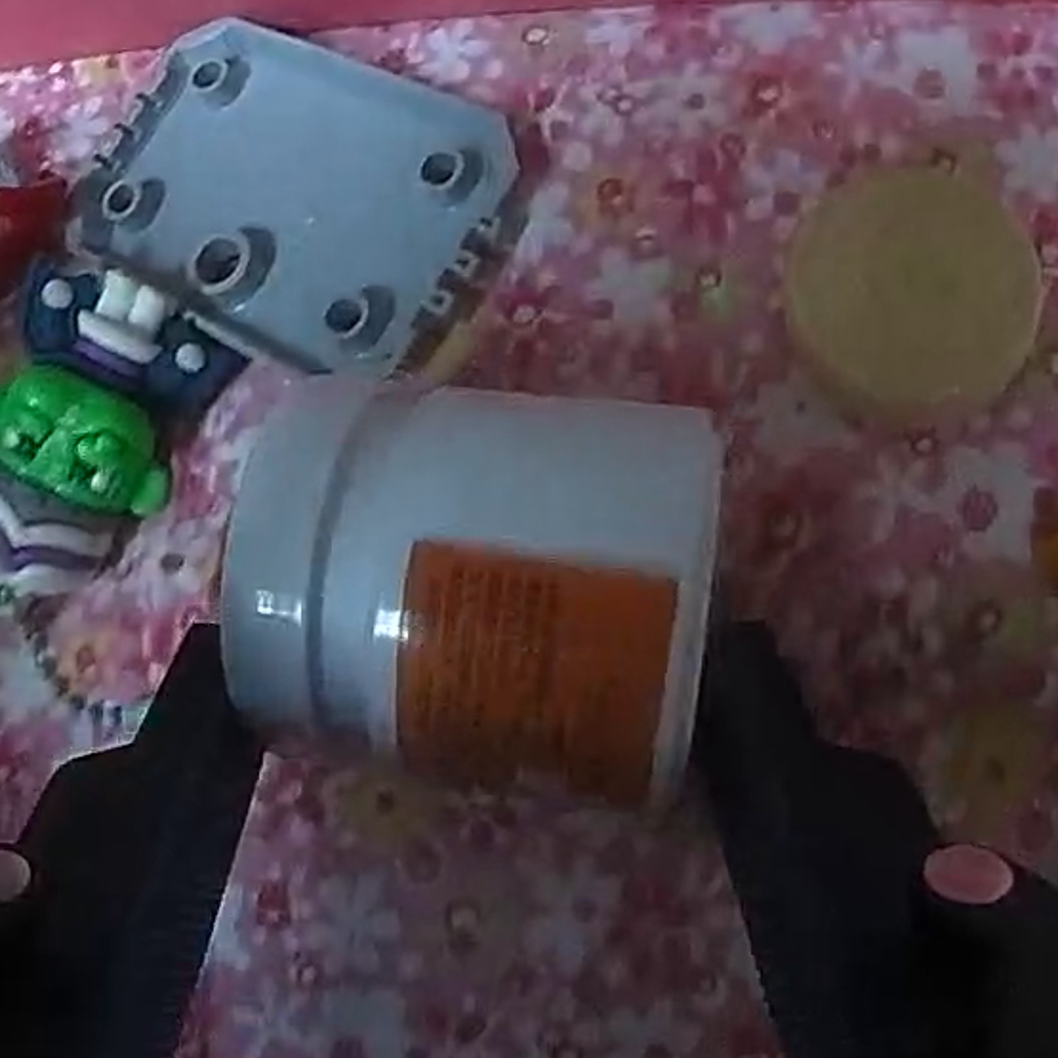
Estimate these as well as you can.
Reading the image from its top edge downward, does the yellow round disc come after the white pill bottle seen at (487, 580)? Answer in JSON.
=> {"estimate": "no"}
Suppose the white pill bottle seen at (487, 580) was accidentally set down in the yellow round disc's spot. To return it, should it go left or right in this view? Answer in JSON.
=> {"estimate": "left"}
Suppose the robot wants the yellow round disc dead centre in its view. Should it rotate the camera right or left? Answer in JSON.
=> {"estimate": "right"}
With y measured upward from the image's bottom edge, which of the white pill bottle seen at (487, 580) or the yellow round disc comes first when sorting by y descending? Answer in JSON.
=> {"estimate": "the yellow round disc"}
